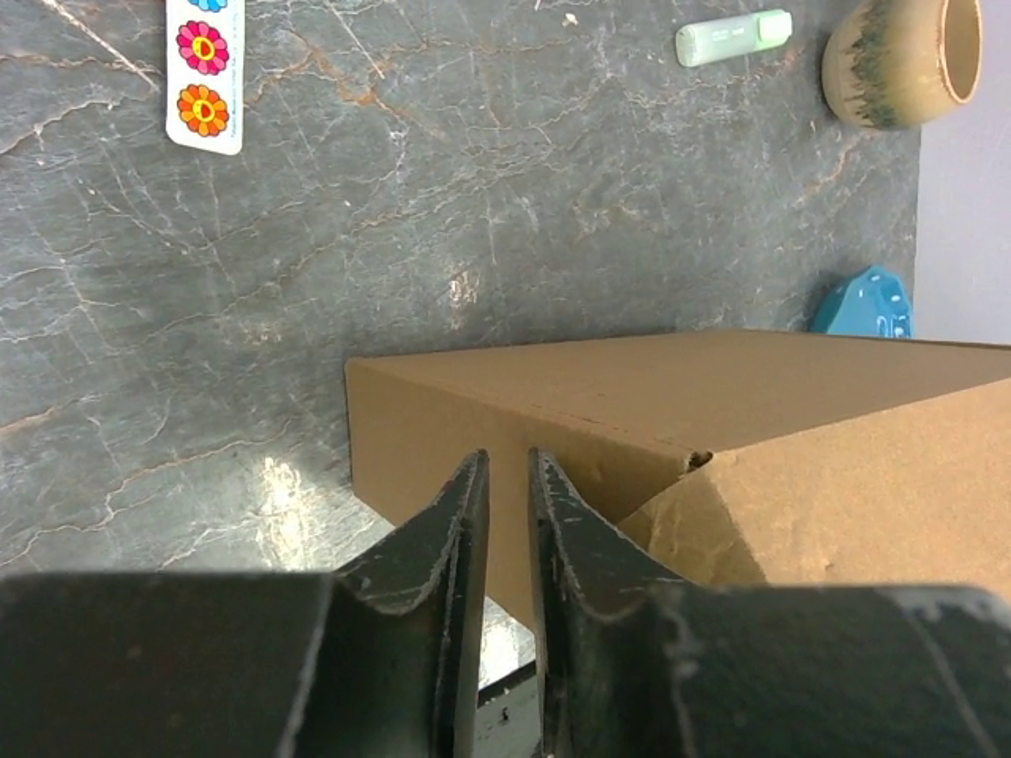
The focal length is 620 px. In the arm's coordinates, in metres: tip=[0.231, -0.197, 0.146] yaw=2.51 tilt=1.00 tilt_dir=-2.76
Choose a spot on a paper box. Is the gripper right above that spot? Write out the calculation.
Paper box: at (755, 457)
Where the gripper would land: (507, 458)
Offset right in the picture ≈ 0.020 m
Offset up in the picture ≈ 0.006 m
Picture right, in the arm's axes = (cos(yaw), sin(yaw)) = (cos(2.51), sin(2.51)) = (-0.807, 0.590)
Picture up, in the arm's axes = (-sin(yaw), cos(yaw)) = (-0.590, -0.807)
Move = offset right · picture right + offset up · picture up = 0.020 · (-0.807, 0.590) + 0.006 · (-0.590, -0.807) = (-0.020, 0.007) m
New position = tip + move = (0.231, -0.197) + (-0.020, 0.007) = (0.211, -0.190) m
Length of the move = √((-0.020)² + 0.007²) = 0.021 m
Lined up (within 0.02 m)? 0.021 ≥ 0.02, so no
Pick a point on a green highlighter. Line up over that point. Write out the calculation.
Green highlighter: at (724, 38)
Where the gripper would land: (507, 458)
Offset right in the picture ≈ 0.266 m
Offset up in the picture ≈ 0.212 m
Picture right, in the arm's axes = (cos(yaw), sin(yaw)) = (cos(2.51), sin(2.51)) = (-0.807, 0.590)
Picture up, in the arm's axes = (-sin(yaw), cos(yaw)) = (-0.590, -0.807)
Move = offset right · picture right + offset up · picture up = 0.266 · (-0.807, 0.590) + 0.212 · (-0.590, -0.807) = (-0.340, -0.014) m
New position = tip + move = (0.231, -0.197) + (-0.340, -0.014) = (-0.109, -0.211) m
Length of the move = √((-0.340)² + (-0.014)²) = 0.340 m
Lined up already (within 0.02 m)? 0.340 ≥ 0.02, so no
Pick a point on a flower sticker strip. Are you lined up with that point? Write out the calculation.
Flower sticker strip: at (206, 30)
Where the gripper would land: (507, 458)
Offset right in the picture ≈ -0.032 m
Offset up in the picture ≈ 0.137 m
Picture right, in the arm's axes = (cos(yaw), sin(yaw)) = (cos(2.51), sin(2.51)) = (-0.807, 0.590)
Picture up, in the arm's axes = (-sin(yaw), cos(yaw)) = (-0.590, -0.807)
Move = offset right · picture right + offset up · picture up = -0.032 · (-0.807, 0.590) + 0.137 · (-0.590, -0.807) = (-0.055, -0.129) m
New position = tip + move = (0.231, -0.197) + (-0.055, -0.129) = (0.176, -0.326) m
Length of the move = √((-0.055)² + (-0.129)²) = 0.140 m
Lined up (within 0.02 m)? 0.140 ≥ 0.02, so no
